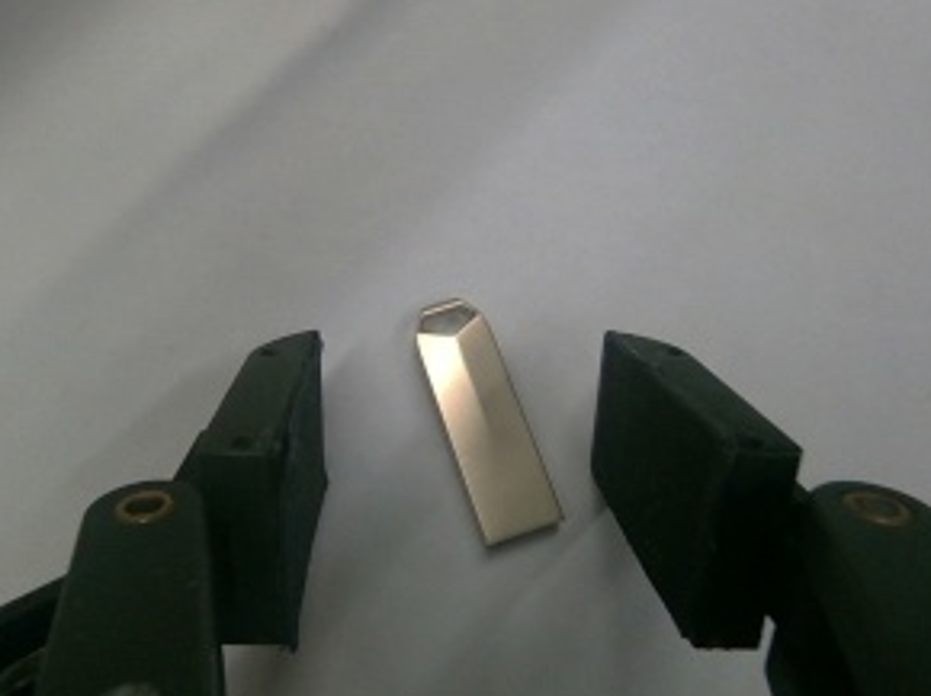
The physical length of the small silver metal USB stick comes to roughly 1.5 inches.
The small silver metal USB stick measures 0.5 inches across.
